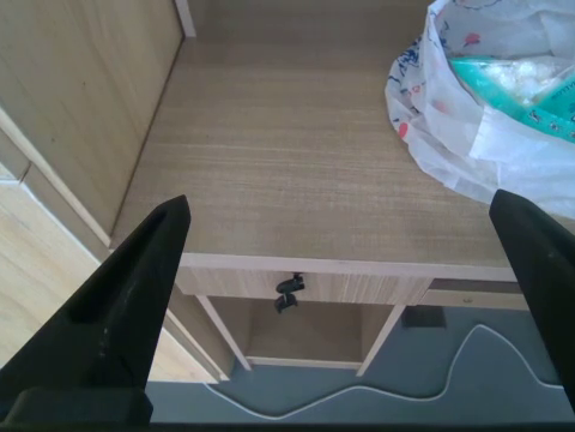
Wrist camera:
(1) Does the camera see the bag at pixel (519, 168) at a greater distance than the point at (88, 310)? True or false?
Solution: True
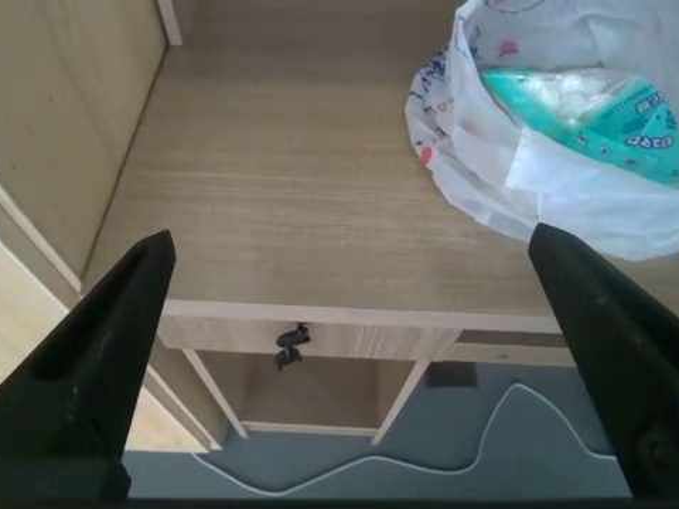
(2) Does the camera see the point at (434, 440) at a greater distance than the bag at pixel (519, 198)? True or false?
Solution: True
